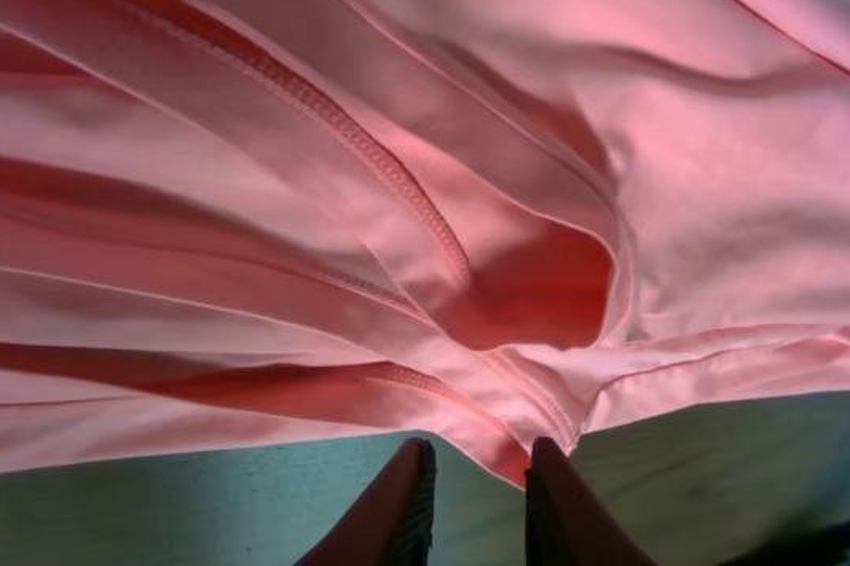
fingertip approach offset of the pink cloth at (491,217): 7.9 centimetres
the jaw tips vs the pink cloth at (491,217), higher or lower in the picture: Lower
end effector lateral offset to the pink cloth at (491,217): Right by 0.6 centimetres
